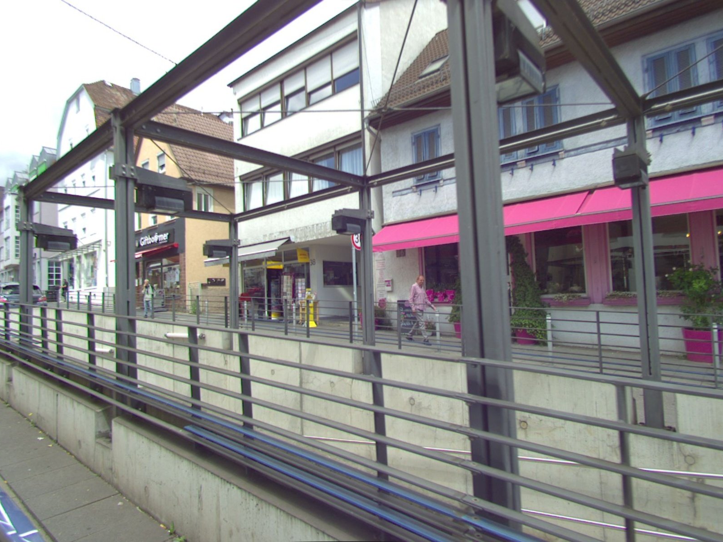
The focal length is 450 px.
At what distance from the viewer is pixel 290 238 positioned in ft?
51.5

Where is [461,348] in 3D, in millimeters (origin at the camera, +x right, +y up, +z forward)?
(2322, -1742, 10586)

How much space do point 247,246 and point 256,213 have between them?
1083 centimetres

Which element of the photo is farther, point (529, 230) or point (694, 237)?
point (694, 237)

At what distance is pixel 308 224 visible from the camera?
16.8 metres

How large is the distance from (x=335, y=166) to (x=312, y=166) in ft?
1.06

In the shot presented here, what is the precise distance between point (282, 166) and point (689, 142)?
29.1 feet

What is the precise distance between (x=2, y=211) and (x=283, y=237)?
49.9 meters

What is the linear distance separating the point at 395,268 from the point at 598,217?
6.32m

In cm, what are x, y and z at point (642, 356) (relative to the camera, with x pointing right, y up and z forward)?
(569, -168, 930)

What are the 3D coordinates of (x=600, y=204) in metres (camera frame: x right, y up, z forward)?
(4.88, 1.32, 9.36)

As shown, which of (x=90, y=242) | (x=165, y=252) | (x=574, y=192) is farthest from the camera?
(x=90, y=242)

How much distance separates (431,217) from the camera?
13059mm

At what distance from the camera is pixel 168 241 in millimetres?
23901

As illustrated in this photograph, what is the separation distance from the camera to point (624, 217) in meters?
8.80

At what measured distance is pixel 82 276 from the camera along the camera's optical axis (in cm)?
3225

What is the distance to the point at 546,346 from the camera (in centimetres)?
1046

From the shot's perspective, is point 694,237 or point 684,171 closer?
point 684,171

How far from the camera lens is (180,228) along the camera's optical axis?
23152 mm

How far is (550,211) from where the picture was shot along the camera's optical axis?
10.1 meters

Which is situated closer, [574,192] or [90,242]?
[574,192]

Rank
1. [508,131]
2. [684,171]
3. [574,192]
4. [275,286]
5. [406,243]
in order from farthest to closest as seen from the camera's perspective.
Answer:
[275,286] → [406,243] → [574,192] → [684,171] → [508,131]

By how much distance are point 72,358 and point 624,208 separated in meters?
14.2
